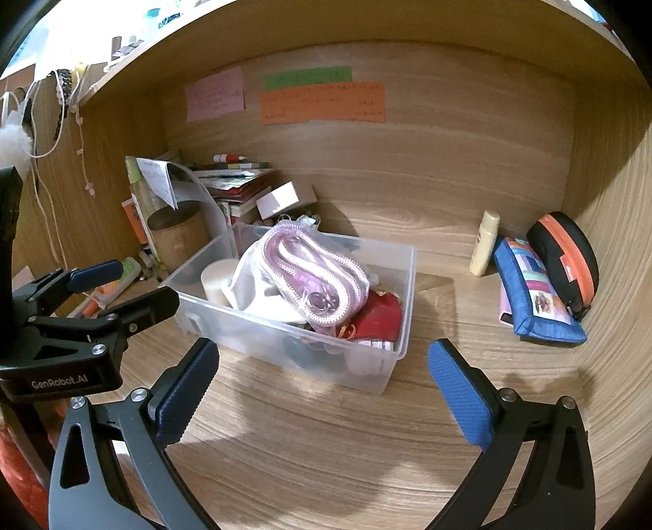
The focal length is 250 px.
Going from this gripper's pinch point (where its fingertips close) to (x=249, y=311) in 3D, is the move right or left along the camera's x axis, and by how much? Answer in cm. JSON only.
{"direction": "left", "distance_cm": 7.0}

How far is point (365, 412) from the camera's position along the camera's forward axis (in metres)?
0.198

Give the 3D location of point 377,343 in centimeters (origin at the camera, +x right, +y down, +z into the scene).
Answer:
(4.2, 5.5, 18.1)

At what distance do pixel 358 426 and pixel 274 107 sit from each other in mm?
448

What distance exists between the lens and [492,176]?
11.59 inches

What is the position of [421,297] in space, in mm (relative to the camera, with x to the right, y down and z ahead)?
(133, 35, 317)

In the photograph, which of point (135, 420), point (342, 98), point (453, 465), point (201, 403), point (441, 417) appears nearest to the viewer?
point (135, 420)

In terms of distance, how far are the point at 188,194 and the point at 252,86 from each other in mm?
214

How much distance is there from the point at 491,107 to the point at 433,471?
43.1 centimetres

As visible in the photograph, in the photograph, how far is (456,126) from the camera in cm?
27.6

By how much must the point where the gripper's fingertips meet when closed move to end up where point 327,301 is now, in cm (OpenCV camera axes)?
(0.3, -1.1, 7.6)

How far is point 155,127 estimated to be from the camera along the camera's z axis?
392mm

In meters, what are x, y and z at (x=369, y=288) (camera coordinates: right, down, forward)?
(0.045, 0.016, 0.235)

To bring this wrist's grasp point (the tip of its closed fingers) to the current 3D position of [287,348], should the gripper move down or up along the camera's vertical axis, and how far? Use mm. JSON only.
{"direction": "down", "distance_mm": 31}

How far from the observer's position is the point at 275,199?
363 millimetres

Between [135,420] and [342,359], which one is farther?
[342,359]

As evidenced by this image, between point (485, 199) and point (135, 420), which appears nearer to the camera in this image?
point (135, 420)

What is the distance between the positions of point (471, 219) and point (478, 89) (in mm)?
208

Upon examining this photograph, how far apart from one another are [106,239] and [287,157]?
0.378 meters

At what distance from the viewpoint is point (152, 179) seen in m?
0.297

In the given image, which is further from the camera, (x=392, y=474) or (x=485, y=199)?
(x=485, y=199)

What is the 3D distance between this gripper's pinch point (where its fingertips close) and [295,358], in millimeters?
100

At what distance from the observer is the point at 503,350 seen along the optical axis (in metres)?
0.230

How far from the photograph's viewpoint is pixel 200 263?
0.948 ft

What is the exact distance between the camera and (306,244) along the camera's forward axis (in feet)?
0.812

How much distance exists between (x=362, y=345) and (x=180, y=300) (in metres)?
0.185

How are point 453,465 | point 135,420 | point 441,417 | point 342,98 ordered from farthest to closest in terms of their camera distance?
point 342,98 → point 441,417 → point 453,465 → point 135,420
